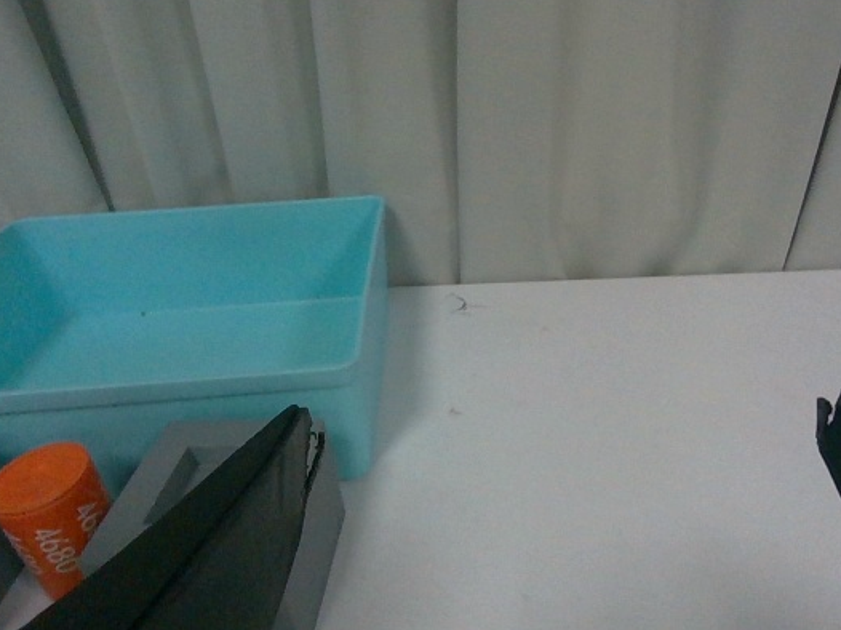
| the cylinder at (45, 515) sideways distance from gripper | 23 cm to the left |
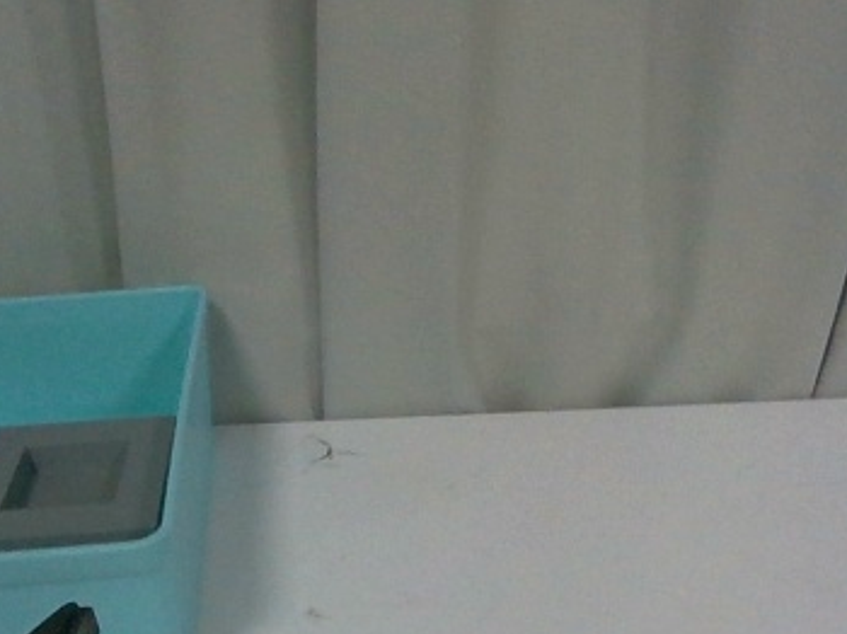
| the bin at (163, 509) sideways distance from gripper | 9 cm to the left |
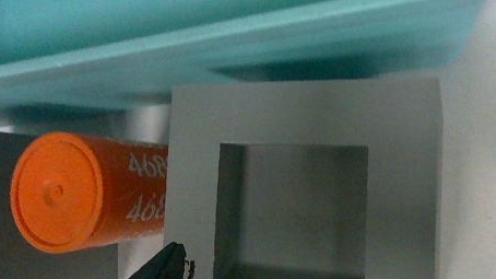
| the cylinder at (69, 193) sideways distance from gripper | 10 cm to the left |
